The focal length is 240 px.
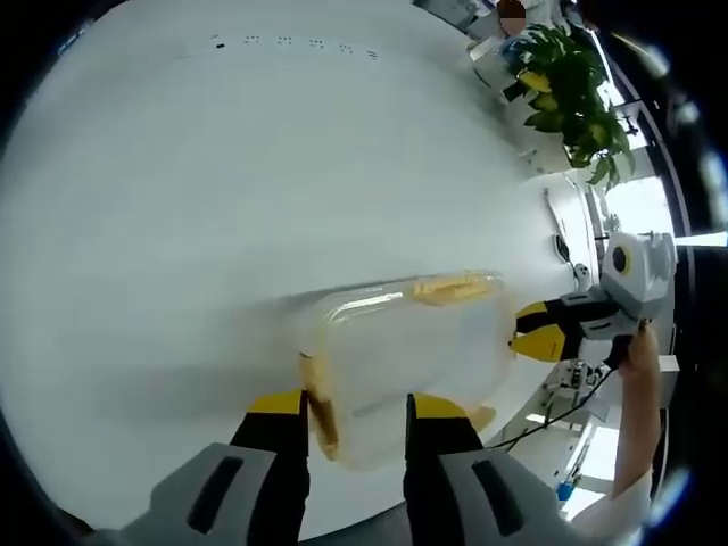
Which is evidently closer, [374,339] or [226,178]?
[226,178]

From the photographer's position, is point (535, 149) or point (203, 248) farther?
point (535, 149)

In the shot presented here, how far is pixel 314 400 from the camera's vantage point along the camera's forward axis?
10.5 centimetres

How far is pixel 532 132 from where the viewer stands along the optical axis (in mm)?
343

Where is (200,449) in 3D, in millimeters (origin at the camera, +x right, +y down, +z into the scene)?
(-130, 137, 125)

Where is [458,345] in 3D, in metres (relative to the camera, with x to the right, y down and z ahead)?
(0.108, 0.071, 0.245)

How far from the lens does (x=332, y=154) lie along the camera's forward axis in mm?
194

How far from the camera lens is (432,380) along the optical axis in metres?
0.226

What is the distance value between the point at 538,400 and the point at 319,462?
2.947 metres

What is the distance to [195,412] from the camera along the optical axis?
5.10 inches

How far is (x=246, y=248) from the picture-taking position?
0.159 meters

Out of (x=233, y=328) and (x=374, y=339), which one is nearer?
(x=233, y=328)

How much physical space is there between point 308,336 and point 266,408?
93mm

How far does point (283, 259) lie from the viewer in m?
0.172

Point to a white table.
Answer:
(226, 171)

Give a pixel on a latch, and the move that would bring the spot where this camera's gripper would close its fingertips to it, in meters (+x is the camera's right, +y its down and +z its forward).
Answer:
(321, 410), offset (-0.017, 0.013, -0.019)

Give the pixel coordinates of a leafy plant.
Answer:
(569, 85)

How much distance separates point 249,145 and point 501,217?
33.6cm

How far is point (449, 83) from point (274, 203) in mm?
396

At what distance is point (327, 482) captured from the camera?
0.557 feet
